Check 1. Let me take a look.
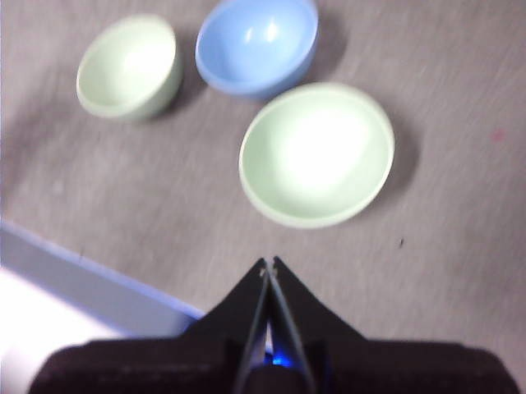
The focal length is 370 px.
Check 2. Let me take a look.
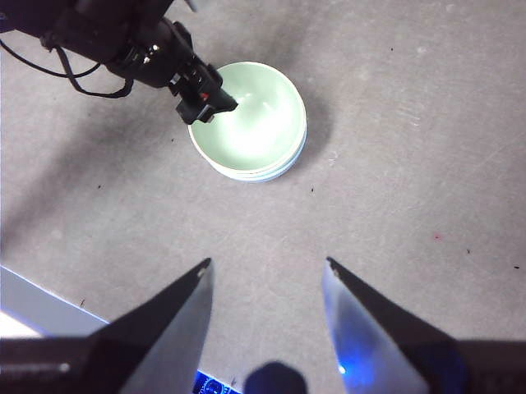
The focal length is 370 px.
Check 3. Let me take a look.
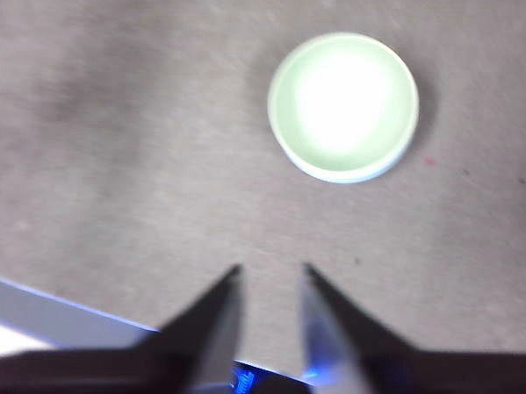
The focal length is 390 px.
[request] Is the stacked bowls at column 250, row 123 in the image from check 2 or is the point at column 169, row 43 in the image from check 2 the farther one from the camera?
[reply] The stacked bowls at column 250, row 123 in the image from check 2.
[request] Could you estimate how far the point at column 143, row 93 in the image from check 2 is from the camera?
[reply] Around 0.562 m.
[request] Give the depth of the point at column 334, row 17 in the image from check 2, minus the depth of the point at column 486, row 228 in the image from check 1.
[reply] 0.246 m.
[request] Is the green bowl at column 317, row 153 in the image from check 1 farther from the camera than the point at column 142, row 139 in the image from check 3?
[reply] No.
